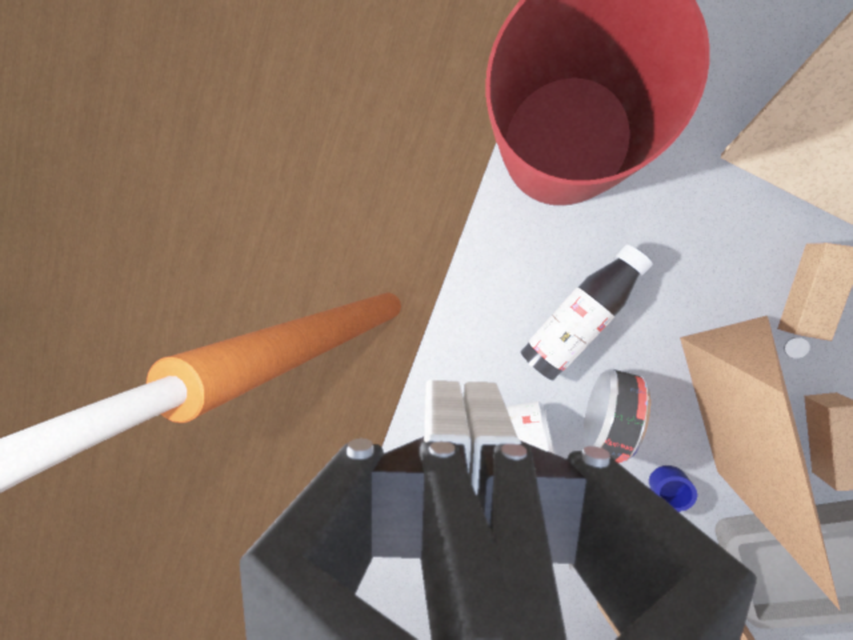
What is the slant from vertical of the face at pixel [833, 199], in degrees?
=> 52
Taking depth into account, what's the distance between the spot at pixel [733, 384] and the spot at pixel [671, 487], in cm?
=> 17.6
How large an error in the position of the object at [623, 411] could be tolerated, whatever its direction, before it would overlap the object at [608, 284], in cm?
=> 2.9
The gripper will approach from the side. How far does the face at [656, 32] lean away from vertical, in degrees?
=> 1
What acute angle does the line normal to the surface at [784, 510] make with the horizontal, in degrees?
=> 0
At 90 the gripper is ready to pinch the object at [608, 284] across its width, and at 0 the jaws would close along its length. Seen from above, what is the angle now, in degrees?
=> 54
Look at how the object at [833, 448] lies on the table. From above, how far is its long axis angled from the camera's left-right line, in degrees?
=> 78
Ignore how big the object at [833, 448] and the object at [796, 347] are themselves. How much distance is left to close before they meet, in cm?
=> 3.8
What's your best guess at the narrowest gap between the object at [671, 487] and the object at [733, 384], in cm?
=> 2.8
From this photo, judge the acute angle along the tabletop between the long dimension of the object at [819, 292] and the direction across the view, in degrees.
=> 80
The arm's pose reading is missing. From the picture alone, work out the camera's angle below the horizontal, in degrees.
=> 74
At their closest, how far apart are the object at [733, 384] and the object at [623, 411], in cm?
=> 4.9
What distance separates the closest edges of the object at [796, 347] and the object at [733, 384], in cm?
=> 0.6
